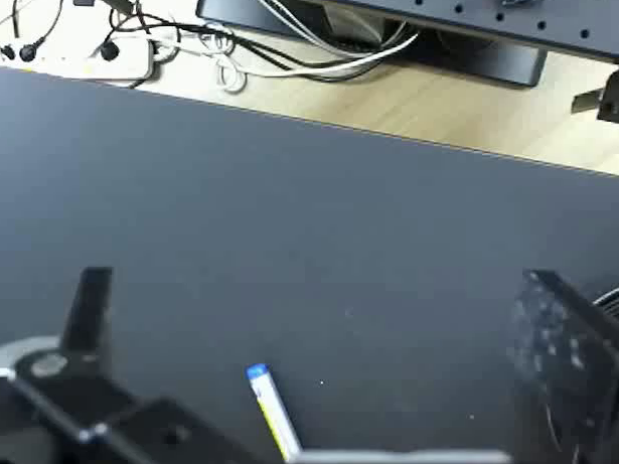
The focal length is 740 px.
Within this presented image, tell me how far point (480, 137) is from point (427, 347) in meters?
0.86

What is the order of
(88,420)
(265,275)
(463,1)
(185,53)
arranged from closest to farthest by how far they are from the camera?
(88,420) < (463,1) < (265,275) < (185,53)

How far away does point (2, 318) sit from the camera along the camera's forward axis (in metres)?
0.66

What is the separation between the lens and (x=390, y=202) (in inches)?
24.39

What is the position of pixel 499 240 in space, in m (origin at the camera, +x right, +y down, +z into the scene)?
(0.146, 0.006, 0.616)

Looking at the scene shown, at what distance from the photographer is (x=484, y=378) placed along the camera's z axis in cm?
62.8

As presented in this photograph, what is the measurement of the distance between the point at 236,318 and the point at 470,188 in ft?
0.72

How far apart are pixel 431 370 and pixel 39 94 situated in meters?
0.41

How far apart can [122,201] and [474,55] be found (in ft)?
2.92

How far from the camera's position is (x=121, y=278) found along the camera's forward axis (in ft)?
2.12

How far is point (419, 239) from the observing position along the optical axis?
62.1 cm

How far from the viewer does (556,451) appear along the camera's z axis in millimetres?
630

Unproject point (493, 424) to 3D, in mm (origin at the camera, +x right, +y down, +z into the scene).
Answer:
(144, 154, 631)

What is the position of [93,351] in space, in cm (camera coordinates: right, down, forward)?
(-3.7, 2.0, 12.1)

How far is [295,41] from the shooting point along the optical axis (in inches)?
55.56

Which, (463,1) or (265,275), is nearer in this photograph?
(463,1)

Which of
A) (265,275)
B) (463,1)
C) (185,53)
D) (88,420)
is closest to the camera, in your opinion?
(88,420)

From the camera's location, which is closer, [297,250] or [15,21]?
[297,250]

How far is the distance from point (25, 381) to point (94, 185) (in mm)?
557

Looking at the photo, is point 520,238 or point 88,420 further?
point 520,238

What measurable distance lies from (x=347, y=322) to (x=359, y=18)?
77.3 centimetres

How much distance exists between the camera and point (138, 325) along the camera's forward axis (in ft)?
2.13

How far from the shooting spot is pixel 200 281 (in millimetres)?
640
